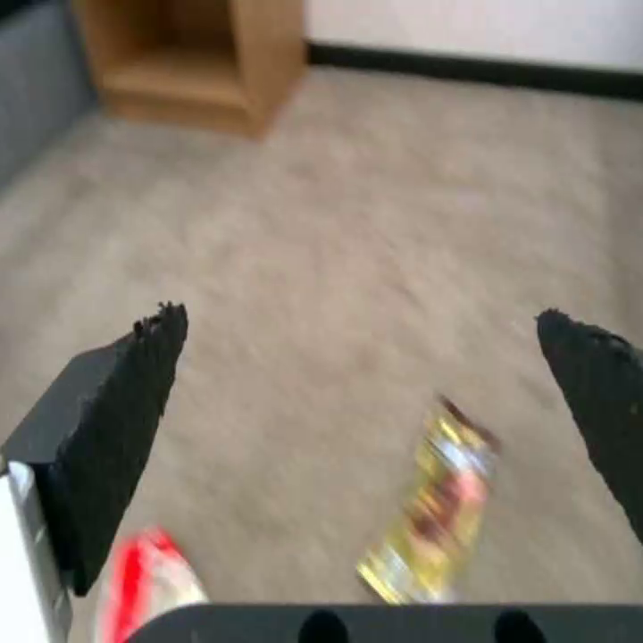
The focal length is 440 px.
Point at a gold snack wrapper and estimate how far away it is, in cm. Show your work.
Pixel: (413, 565)
Edges: (409, 496), (479, 529)
Size in pixels = √((479 - 409)² + (529 - 496)²) = 77 px
Actual size ≈ 7.9 cm
Distance = focal length · actual size / size in pixels = 440 · 7.9 / 77 = 45.1 cm
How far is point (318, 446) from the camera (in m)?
0.527
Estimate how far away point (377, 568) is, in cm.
41.9
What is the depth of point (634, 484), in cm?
9.2
